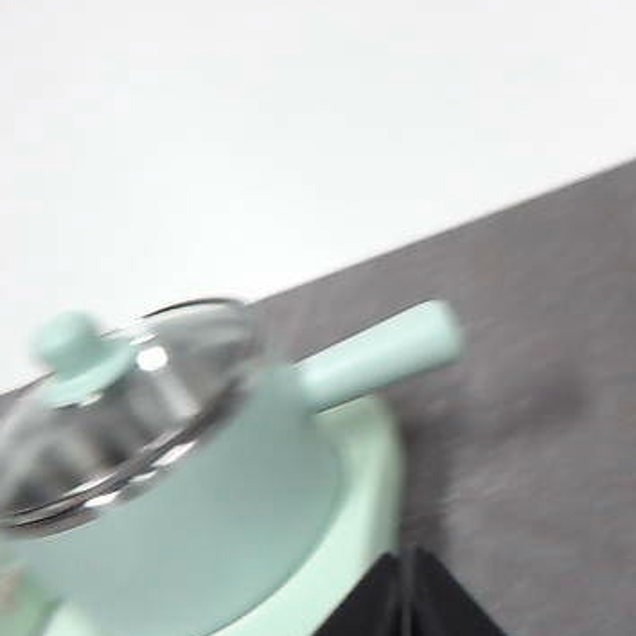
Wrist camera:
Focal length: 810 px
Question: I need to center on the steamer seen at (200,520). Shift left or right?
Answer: left

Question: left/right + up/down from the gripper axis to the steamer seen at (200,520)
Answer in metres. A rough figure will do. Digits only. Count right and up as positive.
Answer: (-0.08, -0.10)

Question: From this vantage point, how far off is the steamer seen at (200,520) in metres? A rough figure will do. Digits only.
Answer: 0.33

